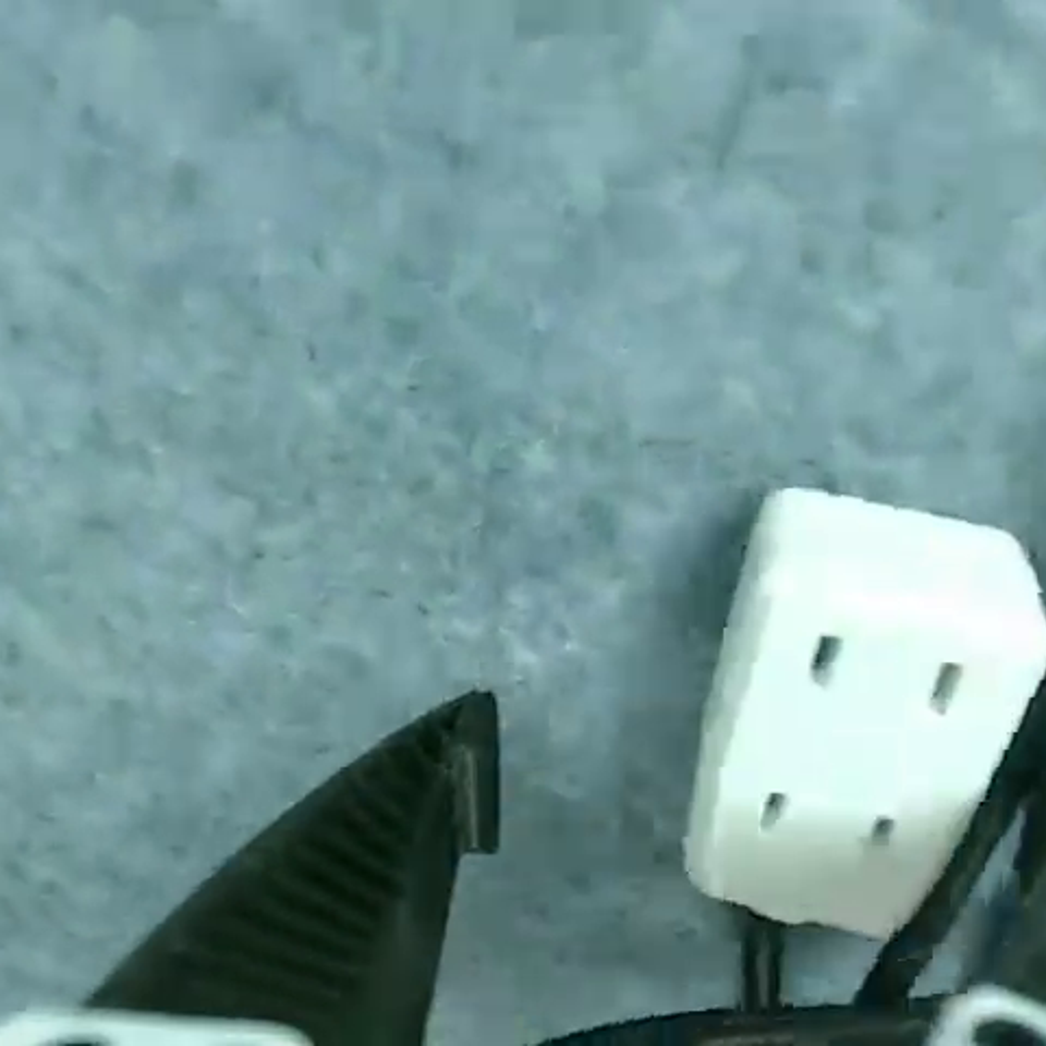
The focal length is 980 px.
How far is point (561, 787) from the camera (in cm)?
13.2
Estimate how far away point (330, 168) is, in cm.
10.7
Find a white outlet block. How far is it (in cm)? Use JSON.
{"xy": [866, 707], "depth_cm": 9.9}
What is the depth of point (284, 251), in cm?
11.1
